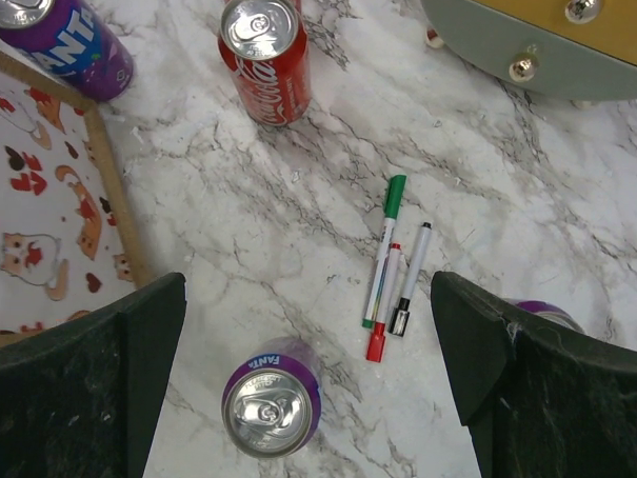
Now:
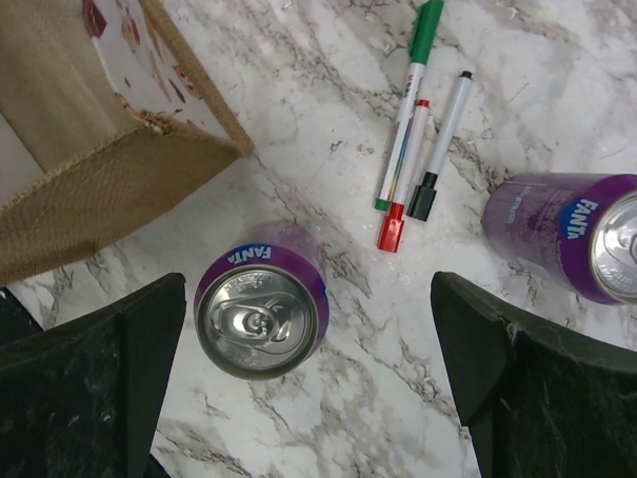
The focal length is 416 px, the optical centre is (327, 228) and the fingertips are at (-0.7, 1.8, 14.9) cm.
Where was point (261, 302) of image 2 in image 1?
[271, 397]
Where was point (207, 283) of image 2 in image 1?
[233, 382]
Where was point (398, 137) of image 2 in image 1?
[378, 271]
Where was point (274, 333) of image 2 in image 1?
[280, 421]
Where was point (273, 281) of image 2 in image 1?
[280, 381]
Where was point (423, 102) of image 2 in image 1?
[396, 245]
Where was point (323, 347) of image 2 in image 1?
[323, 447]
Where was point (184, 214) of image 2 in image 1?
[213, 332]
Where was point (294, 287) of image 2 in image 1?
[295, 386]
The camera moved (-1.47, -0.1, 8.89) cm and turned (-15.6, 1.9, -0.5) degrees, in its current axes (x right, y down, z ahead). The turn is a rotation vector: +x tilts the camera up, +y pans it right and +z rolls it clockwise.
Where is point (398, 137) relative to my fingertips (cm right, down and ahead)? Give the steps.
In image 1: (378, 271)
Lens distortion: small
Corrected for the turn = (378, 271) rotated by (15.6, -1.9, 0.5) degrees = (364, 157)
Shift in x = 364 − 398 = -34 px
Pixels from centre = 364 − 327 = 37 px
Depth = (focal length × move right − pixels from centre × move ahead) / shift = (416 × (-1.47) − 37 × 8.89) / (-34) = (-611.52 − 328.93) / (-34) = -940.45 / (-34) = 27.7 cm
Right of the camera = (x − centre x) × depth / focal length = (398 − 327) × 27.7 / 416 = 4.7 cm
Down from the camera = (y − centre y) × depth / focal length = (137 − 228) × 27.7 / 416 = -6.1 cm
From the fingertips = (right, down, depth) − fingertips = (4.7, -6.1, 27.7) − (-0.7, 1.8, 14.9) = (5.4, -7.9, 12.8) cm
Would the fingertips close on that exact spot? no
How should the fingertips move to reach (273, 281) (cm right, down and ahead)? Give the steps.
In image 1: (280, 381)
Lens distortion: small, but the parallax is too slight for a reliable depth
Depth ≈ 18.3 cm
Right of the camera = (x − centre x) × depth / focal length = (273 − 327) × 18.3 / 416 = -2.4 cm
Down from the camera = (y − centre y) × depth / focal length = (281 − 228) × 18.3 / 416 = 2.3 cm
From the fingertips = (right, down, depth) − fingertips = (-2.4, 2.3, 18.3) − (-0.7, 1.8, 14.9) = (-1.7, 0.5, 3.4) cm
Would the fingertips close on that exact spot? no
